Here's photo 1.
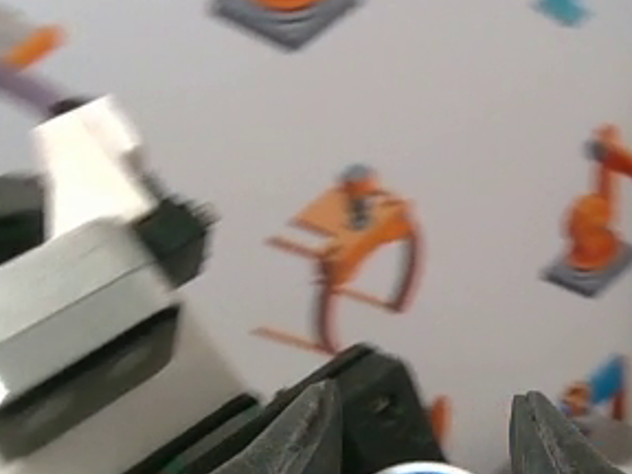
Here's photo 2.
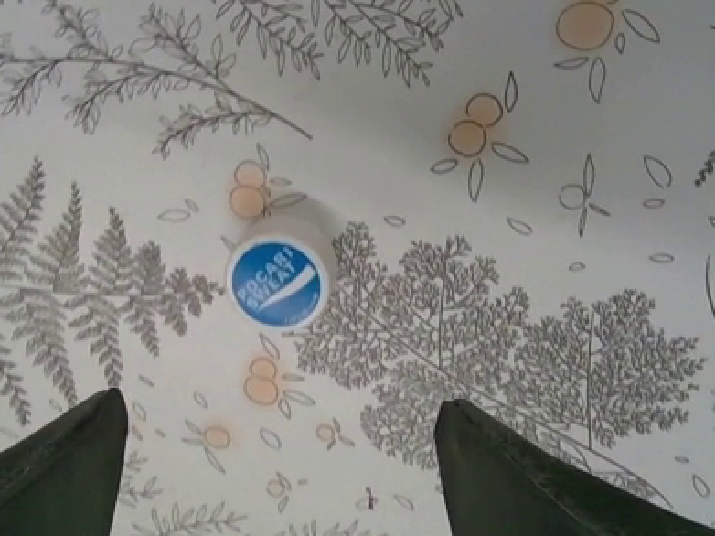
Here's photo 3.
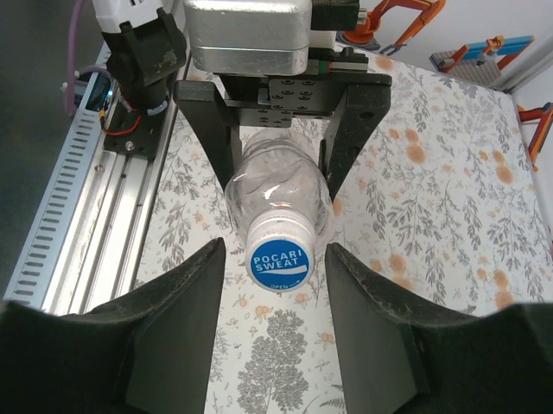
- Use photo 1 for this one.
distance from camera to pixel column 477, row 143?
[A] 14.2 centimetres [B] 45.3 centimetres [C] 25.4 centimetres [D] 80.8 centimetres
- [D] 80.8 centimetres
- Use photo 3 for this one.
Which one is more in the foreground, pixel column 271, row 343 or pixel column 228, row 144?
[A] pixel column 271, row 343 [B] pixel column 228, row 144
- [B] pixel column 228, row 144
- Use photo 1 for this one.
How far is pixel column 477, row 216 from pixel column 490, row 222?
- 1.8 centimetres
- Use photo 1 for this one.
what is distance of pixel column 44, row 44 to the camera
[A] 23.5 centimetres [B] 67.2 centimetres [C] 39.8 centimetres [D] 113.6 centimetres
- [B] 67.2 centimetres
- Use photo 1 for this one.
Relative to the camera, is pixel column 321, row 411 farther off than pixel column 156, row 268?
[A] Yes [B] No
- [B] No
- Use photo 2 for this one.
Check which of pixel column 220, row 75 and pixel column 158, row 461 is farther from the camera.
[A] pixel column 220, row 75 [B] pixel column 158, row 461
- [B] pixel column 158, row 461
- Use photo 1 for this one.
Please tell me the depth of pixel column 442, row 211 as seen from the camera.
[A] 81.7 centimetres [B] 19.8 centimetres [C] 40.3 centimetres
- [A] 81.7 centimetres
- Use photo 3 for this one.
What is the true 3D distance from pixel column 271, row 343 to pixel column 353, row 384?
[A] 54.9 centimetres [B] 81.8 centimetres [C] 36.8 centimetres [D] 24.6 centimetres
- [C] 36.8 centimetres
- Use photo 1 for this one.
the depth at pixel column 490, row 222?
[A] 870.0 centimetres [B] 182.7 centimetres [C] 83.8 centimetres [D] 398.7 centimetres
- [C] 83.8 centimetres
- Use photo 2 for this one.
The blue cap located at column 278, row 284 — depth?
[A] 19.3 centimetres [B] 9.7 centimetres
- [A] 19.3 centimetres
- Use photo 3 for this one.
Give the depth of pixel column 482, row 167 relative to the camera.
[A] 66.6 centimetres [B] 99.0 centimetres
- [A] 66.6 centimetres
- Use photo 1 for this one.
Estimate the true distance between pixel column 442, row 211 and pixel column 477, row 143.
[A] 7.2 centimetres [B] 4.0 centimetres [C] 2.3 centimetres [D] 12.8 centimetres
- [A] 7.2 centimetres
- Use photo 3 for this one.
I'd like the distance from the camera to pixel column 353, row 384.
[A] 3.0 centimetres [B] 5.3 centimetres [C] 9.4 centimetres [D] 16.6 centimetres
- [C] 9.4 centimetres
